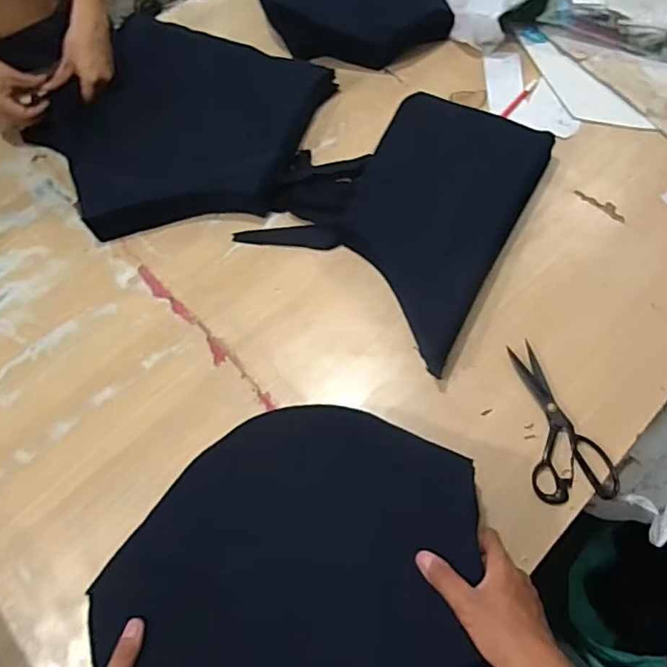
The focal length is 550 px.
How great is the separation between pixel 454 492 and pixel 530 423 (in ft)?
0.544

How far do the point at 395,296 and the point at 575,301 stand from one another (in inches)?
10.53

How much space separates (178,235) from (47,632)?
54.2 cm

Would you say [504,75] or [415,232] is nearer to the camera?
[415,232]

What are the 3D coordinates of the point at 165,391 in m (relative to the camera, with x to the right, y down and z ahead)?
(-0.222, 0.076, 0.798)

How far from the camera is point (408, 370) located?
754 mm

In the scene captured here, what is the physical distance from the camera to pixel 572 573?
36.40 inches

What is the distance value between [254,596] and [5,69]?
91.4 cm

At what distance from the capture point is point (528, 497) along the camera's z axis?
659 mm

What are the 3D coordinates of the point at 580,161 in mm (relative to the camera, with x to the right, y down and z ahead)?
(422, -294, 859)

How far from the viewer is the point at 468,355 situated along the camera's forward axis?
0.750 m

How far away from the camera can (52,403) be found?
2.649 ft

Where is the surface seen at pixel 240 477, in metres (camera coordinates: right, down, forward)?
(-0.097, 0.157, 0.640)

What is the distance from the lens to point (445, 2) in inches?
38.91

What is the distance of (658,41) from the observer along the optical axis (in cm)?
89.2

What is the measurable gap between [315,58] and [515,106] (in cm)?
39.3

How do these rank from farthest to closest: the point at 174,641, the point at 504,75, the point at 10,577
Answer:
1. the point at 504,75
2. the point at 10,577
3. the point at 174,641

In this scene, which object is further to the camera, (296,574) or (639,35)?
(639,35)

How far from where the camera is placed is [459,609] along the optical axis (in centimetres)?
50.9

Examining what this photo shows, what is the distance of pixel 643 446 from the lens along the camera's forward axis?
79.6cm

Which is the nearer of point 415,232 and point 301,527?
point 301,527

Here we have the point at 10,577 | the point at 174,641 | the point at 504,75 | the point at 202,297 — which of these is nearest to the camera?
the point at 174,641

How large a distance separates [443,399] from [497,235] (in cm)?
28.0
